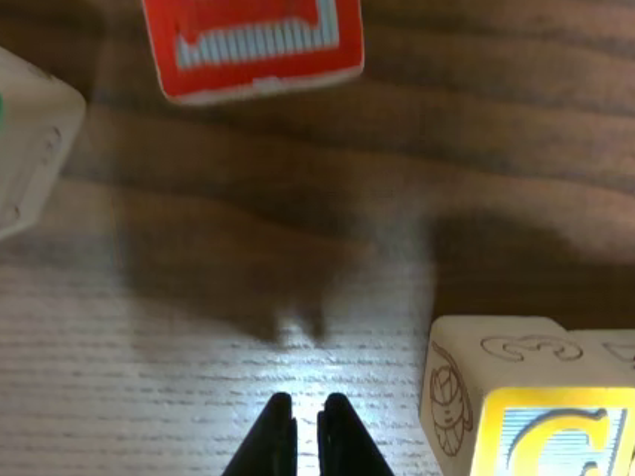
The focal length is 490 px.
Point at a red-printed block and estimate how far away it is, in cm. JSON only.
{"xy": [252, 39], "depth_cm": 6.5}
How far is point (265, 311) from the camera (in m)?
0.108
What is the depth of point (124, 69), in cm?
9.4
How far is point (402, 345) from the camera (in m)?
0.112
